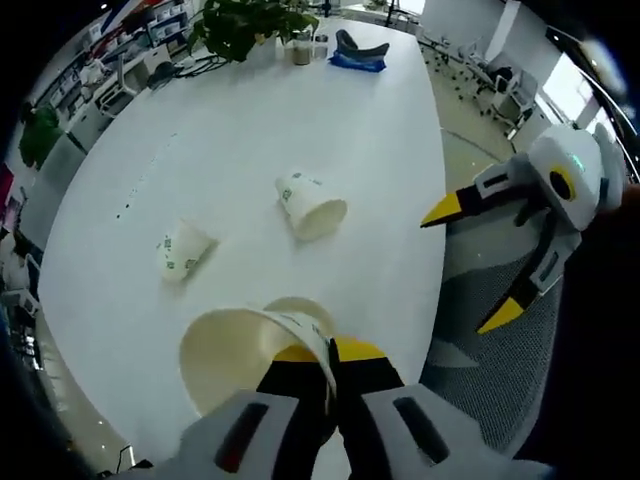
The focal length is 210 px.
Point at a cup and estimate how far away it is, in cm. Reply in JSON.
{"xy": [316, 212], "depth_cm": 23.6}
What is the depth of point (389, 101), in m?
0.431
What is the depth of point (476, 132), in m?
1.676
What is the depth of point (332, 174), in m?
0.329
